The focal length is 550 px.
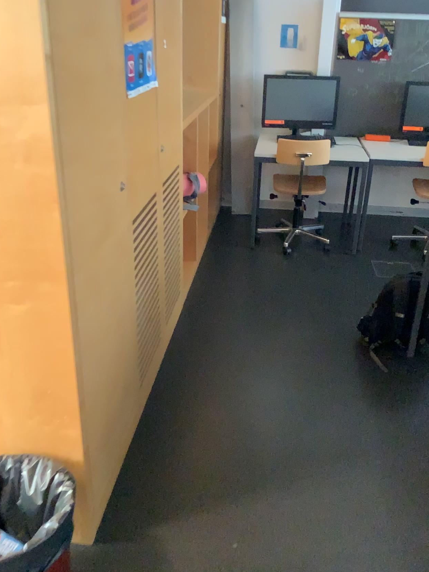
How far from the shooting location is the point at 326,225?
4561mm

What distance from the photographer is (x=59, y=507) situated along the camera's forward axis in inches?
57.1

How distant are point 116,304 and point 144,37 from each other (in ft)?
3.26

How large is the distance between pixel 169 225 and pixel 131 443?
1046 mm

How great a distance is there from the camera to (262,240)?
4.26 m

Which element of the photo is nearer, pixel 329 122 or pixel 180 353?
pixel 180 353

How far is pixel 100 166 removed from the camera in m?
1.59

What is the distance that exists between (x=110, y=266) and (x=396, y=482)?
4.29 feet

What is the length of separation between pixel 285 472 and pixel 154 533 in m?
0.54

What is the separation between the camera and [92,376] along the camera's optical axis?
1739 mm

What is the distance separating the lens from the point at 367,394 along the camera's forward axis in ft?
8.25

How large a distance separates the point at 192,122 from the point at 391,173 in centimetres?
201

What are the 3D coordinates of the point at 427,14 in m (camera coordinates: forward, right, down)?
(4.07, 1.62, -2.07)

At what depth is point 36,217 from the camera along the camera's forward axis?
1.30 metres

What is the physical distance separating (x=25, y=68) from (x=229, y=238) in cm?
321

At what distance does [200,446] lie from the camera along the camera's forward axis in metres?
2.19

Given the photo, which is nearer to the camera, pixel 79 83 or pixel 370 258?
pixel 79 83

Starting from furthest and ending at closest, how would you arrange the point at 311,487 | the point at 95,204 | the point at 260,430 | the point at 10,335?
the point at 260,430
the point at 311,487
the point at 95,204
the point at 10,335

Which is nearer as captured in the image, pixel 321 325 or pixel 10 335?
pixel 10 335

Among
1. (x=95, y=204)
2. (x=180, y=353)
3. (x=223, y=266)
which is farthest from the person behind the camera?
(x=223, y=266)

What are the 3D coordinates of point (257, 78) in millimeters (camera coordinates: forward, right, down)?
(4533, 360, -1742)

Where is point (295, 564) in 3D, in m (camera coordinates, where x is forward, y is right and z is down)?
(1.73, 0.25, 0.87)

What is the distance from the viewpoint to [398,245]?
4.21 meters
